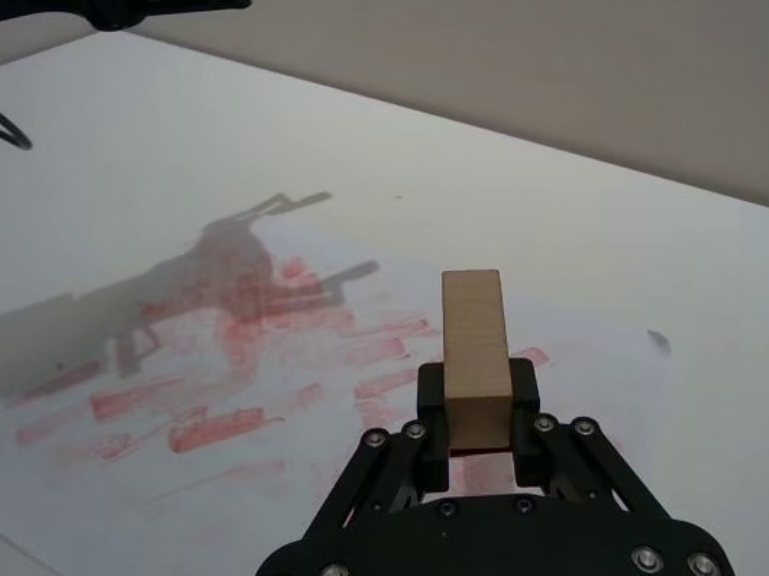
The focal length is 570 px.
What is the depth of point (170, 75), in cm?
55.6
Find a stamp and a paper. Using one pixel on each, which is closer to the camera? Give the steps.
Stamp: at (477, 349), depth ≈ 16.3 cm
Paper: at (216, 390), depth ≈ 29.2 cm
Comparison: 16.3 < 29.2
Closer: stamp
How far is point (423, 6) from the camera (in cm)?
44.5
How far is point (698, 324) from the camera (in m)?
0.31
